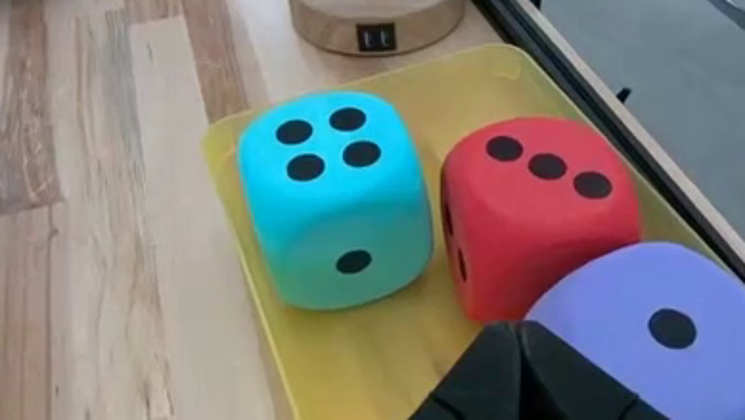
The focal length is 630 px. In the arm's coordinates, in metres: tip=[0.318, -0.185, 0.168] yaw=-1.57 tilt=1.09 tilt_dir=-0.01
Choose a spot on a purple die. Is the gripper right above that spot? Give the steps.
Purple die: at (665, 321)
Where the gripper would land: below the image
Gap right in the image ≈ 0.068 m
Gap up in the image ≈ 0.070 m
Image right, in the arm's axes = (cos(yaw), sin(yaw)) = (cos(-1.57), sin(-1.57)) = (0.001, -1.000)
Image up, in the arm's axes = (-sin(yaw), cos(yaw)) = (1.000, 0.001)
Move = gap right × image right + gap up × image up = 0.068 × (0.001, -1.000) + 0.070 × (1.000, 0.001) = (0.070, -0.068) m
Target = tip + move = (0.318, -0.185) + (0.070, -0.068) = (0.388, -0.253) m
Length of the move = √(0.070² + (-0.068)²) = 0.098 m
Lined up (within 0.02 m)? 0.098 ≥ 0.02, so no
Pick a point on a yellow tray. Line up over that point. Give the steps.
Yellow tray: at (366, 357)
Where the gripper would land: below the image
Gap right in the image ≈ -0.052 m
Gap up in the image ≈ 0.101 m
Image right, in the arm's axes = (cos(yaw), sin(yaw)) = (cos(-1.57), sin(-1.57)) = (0.001, -1.000)
Image up, in the arm's axes = (-sin(yaw), cos(yaw)) = (1.000, 0.001)
Move = gap right × image right + gap up × image up = -0.052 × (0.001, -1.000) + 0.101 × (1.000, 0.001) = (0.101, 0.052) m
Target = tip + move = (0.318, -0.185) + (0.101, 0.052) = (0.419, -0.133) m
Length of the move = √(0.101² + 0.052²) = 0.114 m
Lined up before moving (within 0.02 m)? 0.114 ≥ 0.02, so no
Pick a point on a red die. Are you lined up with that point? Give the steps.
Red die: at (541, 213)
Where the gripper would land: below the image
Gap right in the image ≈ 0.026 m
Gap up in the image ≈ 0.122 m
Image right, in the arm's axes = (cos(yaw), sin(yaw)) = (cos(-1.57), sin(-1.57)) = (0.001, -1.000)
Image up, in the arm's axes = (-sin(yaw), cos(yaw)) = (1.000, 0.001)
Move = gap right × image right + gap up × image up = 0.026 × (0.001, -1.000) + 0.122 × (1.000, 0.001) = (0.122, -0.026) m
Target = tip + move = (0.318, -0.185) + (0.122, -0.026) = (0.440, -0.211) m
Length of the move = √(0.122² + (-0.026)²) = 0.125 m
Lined up (within 0.02 m)? 0.125 ≥ 0.02, so no
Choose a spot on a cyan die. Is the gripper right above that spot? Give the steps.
Cyan die: at (328, 162)
Where the gripper would land: below the image
Gap right in the image ≈ -0.067 m
Gap up in the image ≈ 0.151 m
Image right, in the arm's axes = (cos(yaw), sin(yaw)) = (cos(-1.57), sin(-1.57)) = (0.001, -1.000)
Image up, in the arm's axes = (-sin(yaw), cos(yaw)) = (1.000, 0.001)
Move = gap right × image right + gap up × image up = -0.067 × (0.001, -1.000) + 0.151 × (1.000, 0.001) = (0.151, 0.067) m
Target = tip + move = (0.318, -0.185) + (0.151, 0.067) = (0.469, -0.118) m
Length of the move = √(0.151² + 0.067²) = 0.165 m
Lined up (within 0.02 m)? 0.165 ≥ 0.02, so no
